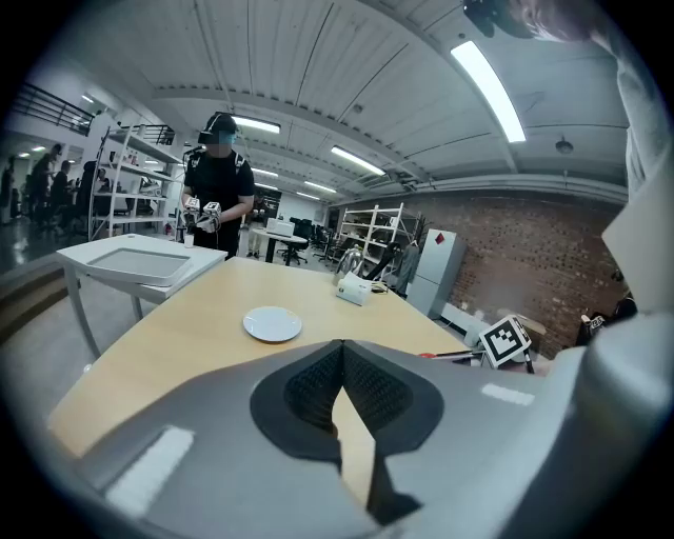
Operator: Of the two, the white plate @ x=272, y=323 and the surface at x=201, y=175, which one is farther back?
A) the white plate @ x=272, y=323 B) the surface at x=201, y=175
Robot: B)
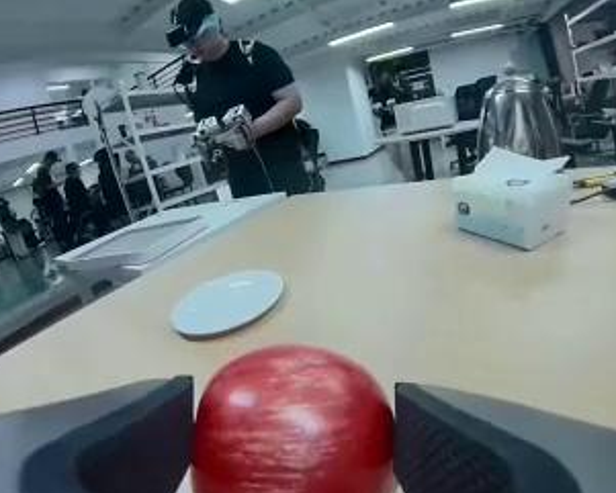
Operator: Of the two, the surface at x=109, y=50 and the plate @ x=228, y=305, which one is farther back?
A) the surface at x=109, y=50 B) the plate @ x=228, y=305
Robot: A)
